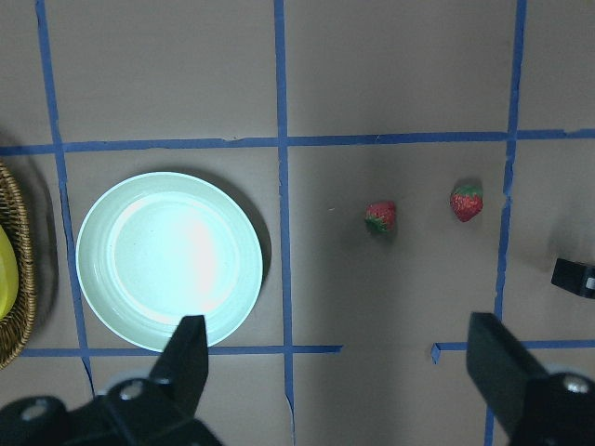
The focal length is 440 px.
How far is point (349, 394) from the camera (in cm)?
51.3
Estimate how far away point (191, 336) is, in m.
0.128
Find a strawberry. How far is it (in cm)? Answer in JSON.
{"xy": [466, 199], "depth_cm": 43.6}
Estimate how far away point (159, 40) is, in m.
0.433
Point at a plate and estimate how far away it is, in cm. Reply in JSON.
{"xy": [168, 248], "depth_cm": 47.2}
